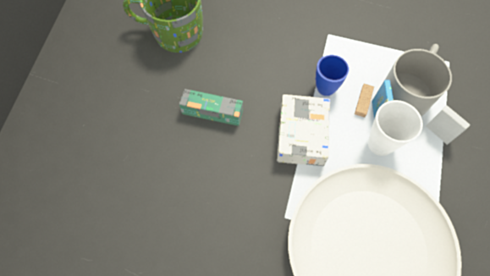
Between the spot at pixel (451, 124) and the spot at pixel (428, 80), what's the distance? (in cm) 9.4 cm
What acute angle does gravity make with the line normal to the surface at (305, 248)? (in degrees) 27 degrees
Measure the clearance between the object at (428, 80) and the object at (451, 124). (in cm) 1.4 cm
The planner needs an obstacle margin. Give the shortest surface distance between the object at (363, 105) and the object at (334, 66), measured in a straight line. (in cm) 3.5 cm
